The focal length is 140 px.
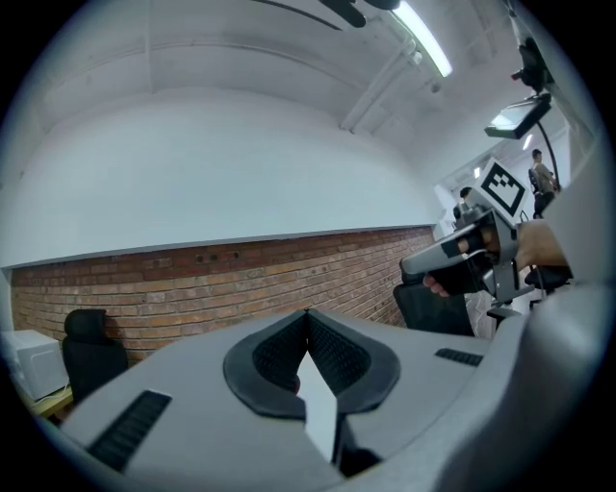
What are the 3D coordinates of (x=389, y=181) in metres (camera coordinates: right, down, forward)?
(1.069, -0.807, 1.641)

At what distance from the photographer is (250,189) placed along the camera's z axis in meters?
0.754

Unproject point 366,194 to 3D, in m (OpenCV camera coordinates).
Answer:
(0.557, -0.457, 1.258)

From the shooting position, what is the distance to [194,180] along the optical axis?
62.1 cm

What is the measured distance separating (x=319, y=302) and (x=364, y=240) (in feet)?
2.286

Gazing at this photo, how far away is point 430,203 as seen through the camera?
230.0cm

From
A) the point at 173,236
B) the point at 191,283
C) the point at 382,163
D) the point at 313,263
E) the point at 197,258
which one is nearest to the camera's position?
the point at 173,236

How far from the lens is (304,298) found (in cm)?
85.1

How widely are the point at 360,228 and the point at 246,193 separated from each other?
0.828 m

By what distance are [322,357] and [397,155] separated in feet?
11.245

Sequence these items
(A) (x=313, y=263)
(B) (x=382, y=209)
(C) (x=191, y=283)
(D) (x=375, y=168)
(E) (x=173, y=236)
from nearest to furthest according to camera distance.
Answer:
(E) (x=173, y=236) < (C) (x=191, y=283) < (A) (x=313, y=263) < (B) (x=382, y=209) < (D) (x=375, y=168)

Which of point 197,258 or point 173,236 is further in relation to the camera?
point 197,258

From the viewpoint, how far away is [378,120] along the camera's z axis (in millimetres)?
1823

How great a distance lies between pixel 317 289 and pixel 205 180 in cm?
91.5

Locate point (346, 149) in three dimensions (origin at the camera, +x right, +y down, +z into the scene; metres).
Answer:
(0.444, -1.035, 1.398)

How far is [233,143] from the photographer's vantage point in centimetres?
78.9

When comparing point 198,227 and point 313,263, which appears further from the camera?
point 313,263

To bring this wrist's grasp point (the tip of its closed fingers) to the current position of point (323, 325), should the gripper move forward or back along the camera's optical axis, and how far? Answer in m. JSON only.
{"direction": "back", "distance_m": 0.025}

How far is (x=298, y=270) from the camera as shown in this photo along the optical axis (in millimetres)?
891

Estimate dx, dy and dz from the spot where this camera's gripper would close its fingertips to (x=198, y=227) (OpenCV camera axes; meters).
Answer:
(-0.505, -0.129, 0.470)

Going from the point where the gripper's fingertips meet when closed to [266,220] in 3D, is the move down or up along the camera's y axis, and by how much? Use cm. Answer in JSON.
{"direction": "up", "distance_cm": 17.5}

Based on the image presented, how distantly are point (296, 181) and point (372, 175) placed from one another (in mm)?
1039

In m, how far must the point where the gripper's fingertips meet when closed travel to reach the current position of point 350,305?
1.005

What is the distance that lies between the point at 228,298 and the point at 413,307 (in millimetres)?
1199

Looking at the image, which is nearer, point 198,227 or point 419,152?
point 198,227

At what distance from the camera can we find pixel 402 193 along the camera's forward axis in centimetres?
173.4

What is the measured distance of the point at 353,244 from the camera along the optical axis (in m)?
1.172
